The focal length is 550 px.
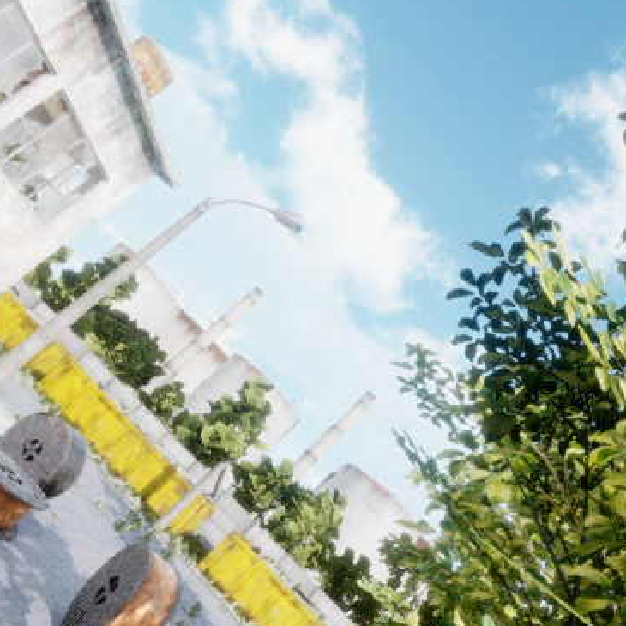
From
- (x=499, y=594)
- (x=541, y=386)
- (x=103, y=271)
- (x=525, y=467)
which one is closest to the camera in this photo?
(x=541, y=386)

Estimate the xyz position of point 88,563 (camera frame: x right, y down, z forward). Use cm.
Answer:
(-588, 658, 1345)

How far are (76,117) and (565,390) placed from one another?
16.6m

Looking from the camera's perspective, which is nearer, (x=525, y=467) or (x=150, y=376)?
(x=525, y=467)

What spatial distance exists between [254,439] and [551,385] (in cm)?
3743

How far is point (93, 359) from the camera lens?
1552 inches

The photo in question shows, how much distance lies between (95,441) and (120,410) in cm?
258

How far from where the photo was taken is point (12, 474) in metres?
11.4

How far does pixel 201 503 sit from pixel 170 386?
23324mm

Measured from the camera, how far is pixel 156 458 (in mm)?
29243

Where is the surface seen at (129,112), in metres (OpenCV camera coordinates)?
(-5.63, -5.94, 17.75)

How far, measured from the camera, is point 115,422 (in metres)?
30.1

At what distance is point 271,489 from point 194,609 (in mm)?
24418

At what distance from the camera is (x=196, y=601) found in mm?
20144

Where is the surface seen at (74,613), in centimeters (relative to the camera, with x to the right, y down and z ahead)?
(-440, 555, 935)

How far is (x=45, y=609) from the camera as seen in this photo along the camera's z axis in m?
9.35

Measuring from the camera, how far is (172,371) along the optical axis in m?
70.3

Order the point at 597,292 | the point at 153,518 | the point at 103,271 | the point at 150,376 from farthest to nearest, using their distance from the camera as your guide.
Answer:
the point at 103,271
the point at 150,376
the point at 153,518
the point at 597,292

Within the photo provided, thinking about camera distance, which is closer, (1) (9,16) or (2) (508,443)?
(2) (508,443)

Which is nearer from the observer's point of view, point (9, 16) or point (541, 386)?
point (541, 386)

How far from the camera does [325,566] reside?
3423cm

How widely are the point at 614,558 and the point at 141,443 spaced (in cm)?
2977

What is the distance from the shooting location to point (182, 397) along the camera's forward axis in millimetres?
50000
